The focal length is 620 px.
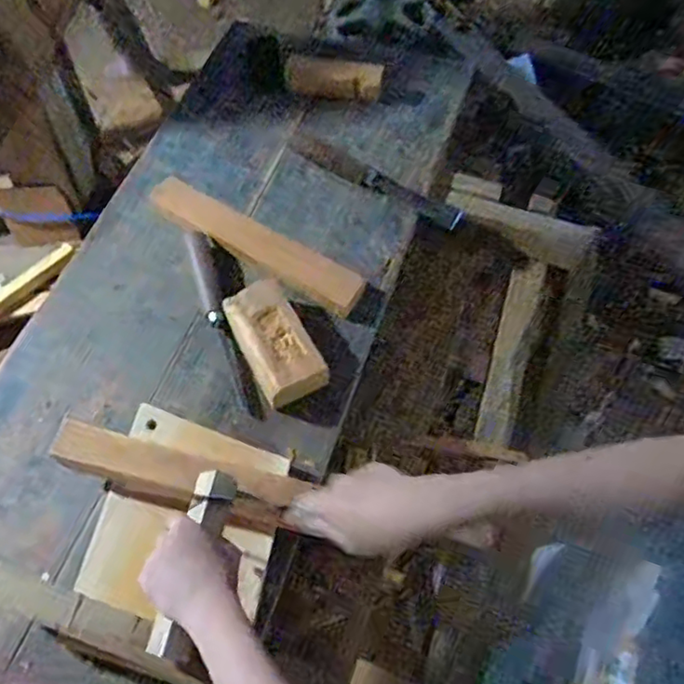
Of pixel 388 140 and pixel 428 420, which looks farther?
pixel 388 140

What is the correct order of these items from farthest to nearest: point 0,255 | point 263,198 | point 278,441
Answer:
1. point 0,255
2. point 263,198
3. point 278,441

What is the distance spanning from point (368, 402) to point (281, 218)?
296 mm

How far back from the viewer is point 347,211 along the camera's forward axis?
0.884m

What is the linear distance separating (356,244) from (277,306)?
20.2 cm

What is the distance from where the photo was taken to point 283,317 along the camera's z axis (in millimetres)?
725

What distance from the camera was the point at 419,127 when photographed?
0.934m

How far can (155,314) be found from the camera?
77.3cm

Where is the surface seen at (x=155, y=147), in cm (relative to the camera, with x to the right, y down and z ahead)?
(-28.2, -29.5, 90.8)

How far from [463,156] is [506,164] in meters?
0.069

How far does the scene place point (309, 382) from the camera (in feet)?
2.273

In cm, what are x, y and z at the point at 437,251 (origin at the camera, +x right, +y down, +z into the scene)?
(13.1, -12.7, 88.4)

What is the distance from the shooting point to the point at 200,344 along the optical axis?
2.452ft

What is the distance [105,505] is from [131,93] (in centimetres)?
194.7

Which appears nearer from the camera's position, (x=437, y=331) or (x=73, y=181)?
(x=437, y=331)

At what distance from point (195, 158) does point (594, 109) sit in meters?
0.551

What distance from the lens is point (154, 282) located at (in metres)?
0.792

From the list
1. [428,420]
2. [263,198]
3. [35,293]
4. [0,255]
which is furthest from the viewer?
[0,255]

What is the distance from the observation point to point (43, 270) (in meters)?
1.547

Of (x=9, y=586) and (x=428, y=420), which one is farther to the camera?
(x=428, y=420)

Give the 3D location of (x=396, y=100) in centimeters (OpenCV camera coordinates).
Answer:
(8.1, -36.9, 95.2)

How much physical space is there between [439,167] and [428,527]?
0.614m

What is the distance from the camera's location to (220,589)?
0.476 meters
